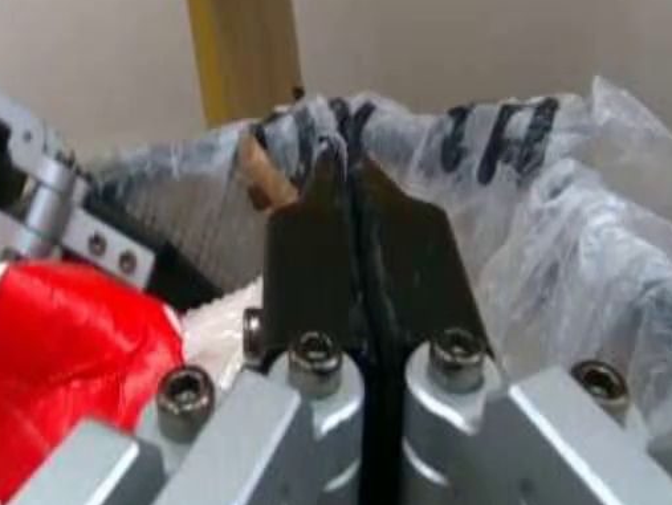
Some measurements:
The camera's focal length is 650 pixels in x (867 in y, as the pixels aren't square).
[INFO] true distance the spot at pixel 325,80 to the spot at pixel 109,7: 32.0 centimetres.
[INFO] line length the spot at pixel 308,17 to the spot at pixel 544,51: 33.2 centimetres.
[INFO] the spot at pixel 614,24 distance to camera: 89.9 centimetres.
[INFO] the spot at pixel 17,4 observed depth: 89.1 centimetres.
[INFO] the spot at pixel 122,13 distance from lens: 88.8 centimetres.
